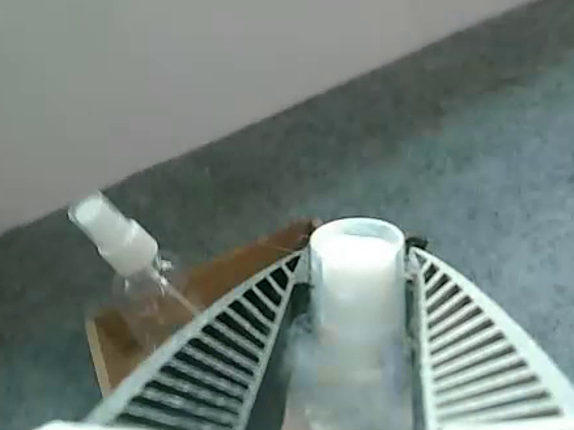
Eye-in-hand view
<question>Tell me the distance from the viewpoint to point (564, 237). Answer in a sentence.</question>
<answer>Its depth is about 393 mm.</answer>
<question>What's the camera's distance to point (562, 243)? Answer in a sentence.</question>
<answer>I'd estimate 390 mm.</answer>
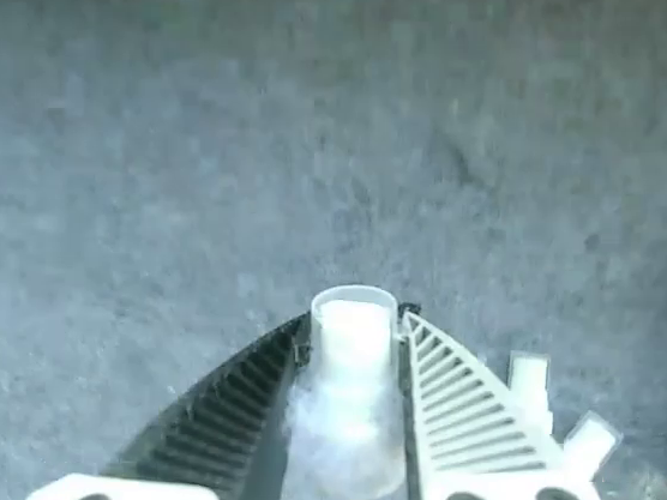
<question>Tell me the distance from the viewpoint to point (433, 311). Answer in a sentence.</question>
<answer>Its depth is about 256 mm.</answer>
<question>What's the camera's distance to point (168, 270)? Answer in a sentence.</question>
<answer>I'd estimate 270 mm.</answer>
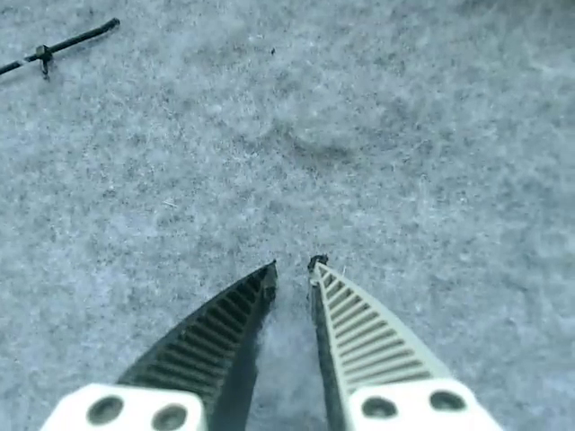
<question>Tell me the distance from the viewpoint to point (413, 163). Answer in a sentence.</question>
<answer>Its depth is about 129 mm.</answer>
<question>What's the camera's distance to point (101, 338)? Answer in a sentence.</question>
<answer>I'd estimate 151 mm.</answer>
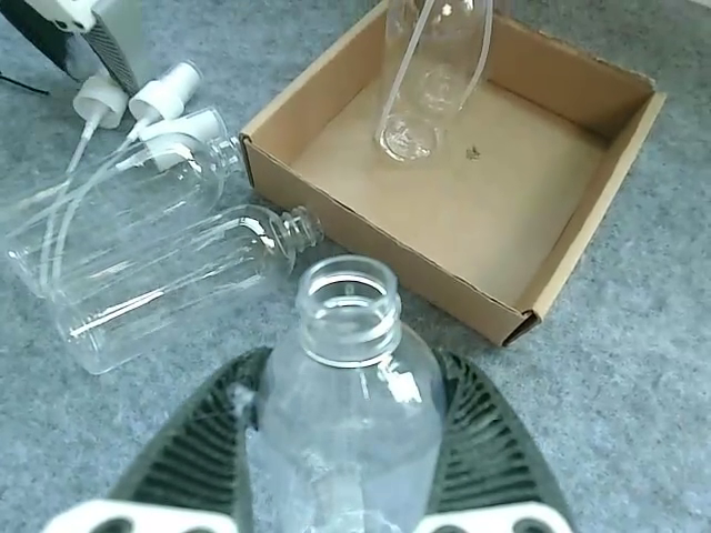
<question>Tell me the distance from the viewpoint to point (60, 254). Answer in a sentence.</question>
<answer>Its depth is about 235 mm.</answer>
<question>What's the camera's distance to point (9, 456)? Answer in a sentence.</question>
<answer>I'd estimate 195 mm.</answer>
